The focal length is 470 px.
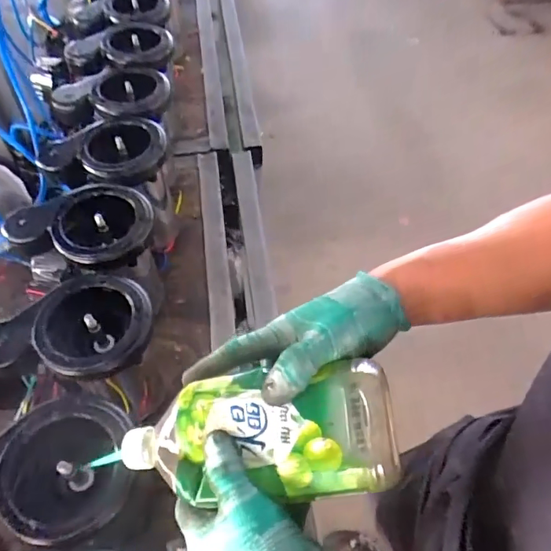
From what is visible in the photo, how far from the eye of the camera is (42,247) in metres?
0.57

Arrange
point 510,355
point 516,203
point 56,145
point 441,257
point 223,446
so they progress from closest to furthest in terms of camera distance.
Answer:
point 223,446, point 441,257, point 56,145, point 510,355, point 516,203

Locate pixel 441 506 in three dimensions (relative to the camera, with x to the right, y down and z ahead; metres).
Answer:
(0.163, 0.226, 0.459)

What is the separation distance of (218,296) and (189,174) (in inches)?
10.54

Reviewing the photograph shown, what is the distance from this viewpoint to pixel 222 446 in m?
0.34

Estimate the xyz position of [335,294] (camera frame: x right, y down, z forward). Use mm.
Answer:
(49, 15, 383)

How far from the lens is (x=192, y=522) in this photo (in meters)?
0.35

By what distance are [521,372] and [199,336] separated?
52.0 cm

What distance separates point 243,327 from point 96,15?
2.654 feet

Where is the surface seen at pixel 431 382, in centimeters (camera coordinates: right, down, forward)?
(26.1, 17.8, 77.7)

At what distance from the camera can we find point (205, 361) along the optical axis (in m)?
0.39

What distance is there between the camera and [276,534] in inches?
11.85

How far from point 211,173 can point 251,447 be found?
2.024ft

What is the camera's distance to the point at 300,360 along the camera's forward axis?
1.093 ft

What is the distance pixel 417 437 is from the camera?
78.9 centimetres

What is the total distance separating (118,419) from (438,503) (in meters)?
0.32

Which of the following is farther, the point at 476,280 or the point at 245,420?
the point at 476,280

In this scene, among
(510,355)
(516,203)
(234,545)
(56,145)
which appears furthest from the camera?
(516,203)

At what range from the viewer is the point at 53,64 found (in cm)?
89.2

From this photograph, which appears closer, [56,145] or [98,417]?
[98,417]

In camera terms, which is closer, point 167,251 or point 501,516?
point 501,516

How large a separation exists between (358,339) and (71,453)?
1.007 ft

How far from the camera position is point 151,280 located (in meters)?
0.72
